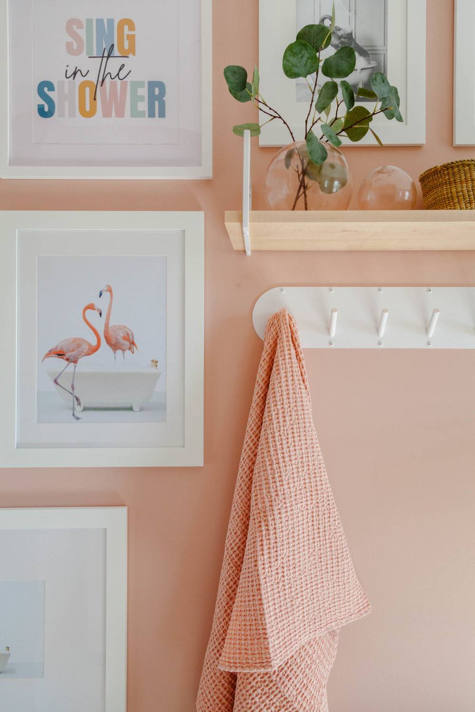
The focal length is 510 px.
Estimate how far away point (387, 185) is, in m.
0.83
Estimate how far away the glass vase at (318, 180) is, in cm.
81.1
